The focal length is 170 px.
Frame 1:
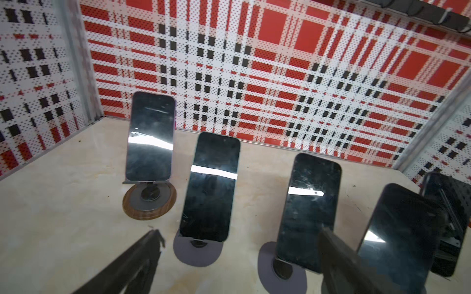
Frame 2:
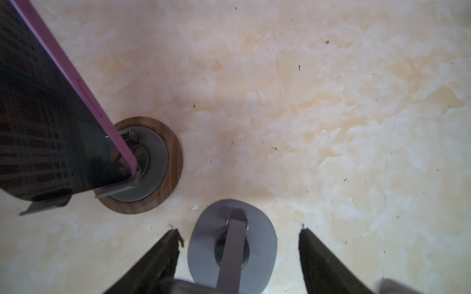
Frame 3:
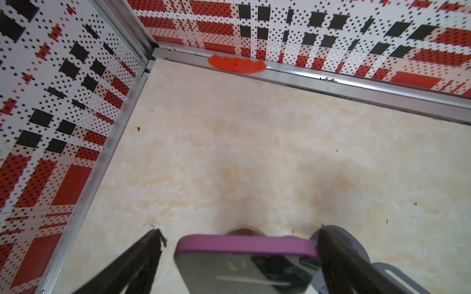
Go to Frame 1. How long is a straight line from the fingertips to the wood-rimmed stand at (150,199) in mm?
281 millimetres
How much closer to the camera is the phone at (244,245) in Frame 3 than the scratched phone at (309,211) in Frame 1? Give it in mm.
163 millimetres
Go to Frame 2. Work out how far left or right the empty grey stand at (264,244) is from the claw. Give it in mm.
right: 26 millimetres
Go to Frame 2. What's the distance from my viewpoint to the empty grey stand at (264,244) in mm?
160 millimetres
